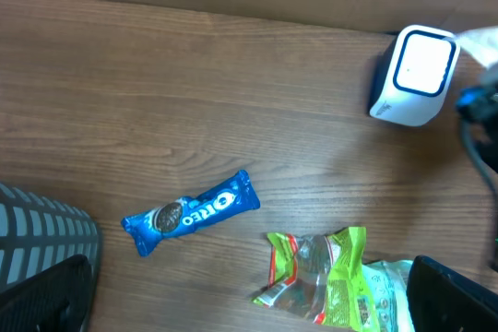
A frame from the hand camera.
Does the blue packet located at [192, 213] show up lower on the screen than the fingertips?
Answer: No
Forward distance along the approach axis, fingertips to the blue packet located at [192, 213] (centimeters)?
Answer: 28.3 cm
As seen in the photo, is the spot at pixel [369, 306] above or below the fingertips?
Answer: Below
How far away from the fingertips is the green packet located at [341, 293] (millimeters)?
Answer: 363 mm
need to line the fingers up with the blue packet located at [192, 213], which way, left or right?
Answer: Left
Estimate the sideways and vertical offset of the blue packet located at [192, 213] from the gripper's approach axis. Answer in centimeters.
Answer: Left by 7.5 cm, down by 17.4 cm
